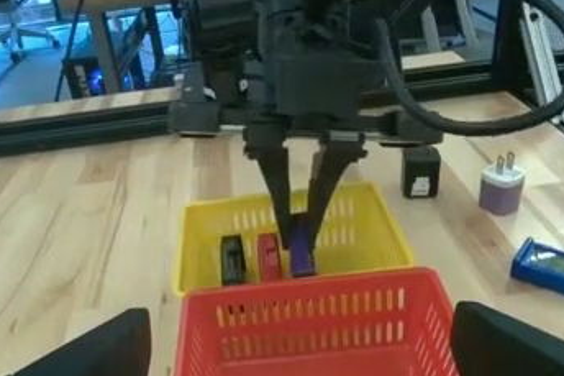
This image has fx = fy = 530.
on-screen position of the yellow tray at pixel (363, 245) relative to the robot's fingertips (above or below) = Above.
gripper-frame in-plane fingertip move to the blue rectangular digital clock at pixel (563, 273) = Right: 20.2 cm and down: 9.9 cm.
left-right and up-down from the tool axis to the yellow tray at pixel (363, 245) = Right: 7.1 cm and down: 9.8 cm.
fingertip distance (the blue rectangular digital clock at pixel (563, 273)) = 33.1 cm.
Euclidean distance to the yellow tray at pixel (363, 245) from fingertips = 31.9 cm.
